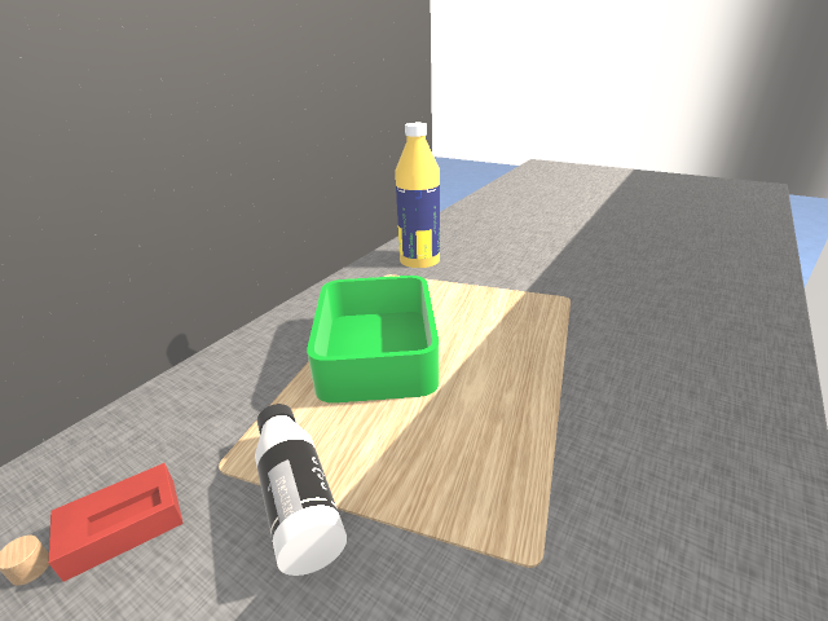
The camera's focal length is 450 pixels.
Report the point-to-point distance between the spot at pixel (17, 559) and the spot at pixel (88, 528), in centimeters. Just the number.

4.0

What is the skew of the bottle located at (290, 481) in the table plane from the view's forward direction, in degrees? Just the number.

24

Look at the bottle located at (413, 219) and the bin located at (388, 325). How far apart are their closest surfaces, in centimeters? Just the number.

13.2

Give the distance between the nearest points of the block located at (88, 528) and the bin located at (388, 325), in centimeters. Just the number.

13.6

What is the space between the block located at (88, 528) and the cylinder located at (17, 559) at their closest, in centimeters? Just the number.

0.7

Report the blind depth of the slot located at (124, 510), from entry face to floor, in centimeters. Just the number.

0.6

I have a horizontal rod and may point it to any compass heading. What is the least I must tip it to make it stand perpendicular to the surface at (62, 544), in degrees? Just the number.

90

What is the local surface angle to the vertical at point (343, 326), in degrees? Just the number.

90

